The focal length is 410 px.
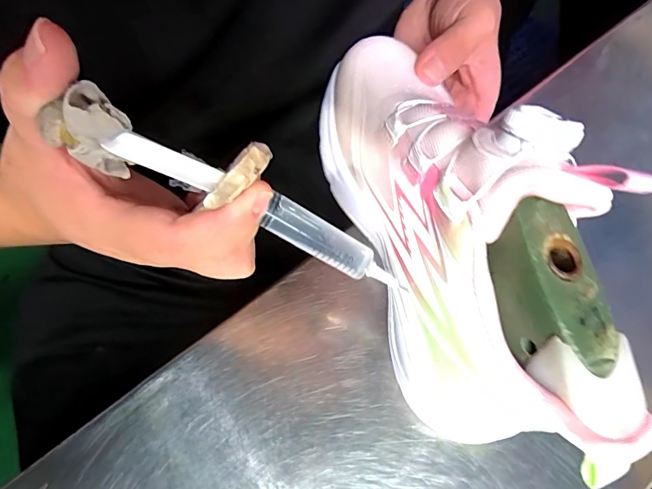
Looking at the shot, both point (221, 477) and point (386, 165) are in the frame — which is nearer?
point (386, 165)

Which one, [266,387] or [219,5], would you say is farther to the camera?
[266,387]

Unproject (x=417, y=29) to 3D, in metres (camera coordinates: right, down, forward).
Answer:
(0.069, -0.157, 0.311)

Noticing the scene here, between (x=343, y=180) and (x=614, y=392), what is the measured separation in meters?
0.172

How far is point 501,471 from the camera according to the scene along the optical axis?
22.0 cm

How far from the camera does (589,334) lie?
0.140 metres

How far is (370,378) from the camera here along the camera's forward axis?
0.249m

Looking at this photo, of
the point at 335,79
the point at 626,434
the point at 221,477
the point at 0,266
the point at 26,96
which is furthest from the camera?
the point at 0,266

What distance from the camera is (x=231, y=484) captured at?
0.755 feet

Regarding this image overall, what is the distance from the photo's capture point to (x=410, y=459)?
8.97 inches

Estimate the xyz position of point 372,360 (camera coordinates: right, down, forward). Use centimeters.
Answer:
(3.0, 7.4, 25.3)

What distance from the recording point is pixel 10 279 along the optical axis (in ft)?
3.678

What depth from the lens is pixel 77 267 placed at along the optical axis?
455mm

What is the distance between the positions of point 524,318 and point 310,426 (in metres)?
0.147

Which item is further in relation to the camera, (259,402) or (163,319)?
(163,319)

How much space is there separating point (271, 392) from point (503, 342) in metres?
0.149

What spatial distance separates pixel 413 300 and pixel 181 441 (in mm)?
164

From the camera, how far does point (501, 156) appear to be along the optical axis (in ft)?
0.499

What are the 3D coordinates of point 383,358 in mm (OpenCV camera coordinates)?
(37, 73, 253)

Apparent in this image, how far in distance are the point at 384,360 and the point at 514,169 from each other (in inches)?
5.88

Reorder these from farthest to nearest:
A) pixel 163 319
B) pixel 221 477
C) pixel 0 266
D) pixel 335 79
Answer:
pixel 0 266 > pixel 163 319 > pixel 335 79 > pixel 221 477

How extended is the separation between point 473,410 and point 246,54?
0.714 ft

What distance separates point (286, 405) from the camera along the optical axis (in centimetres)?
24.7
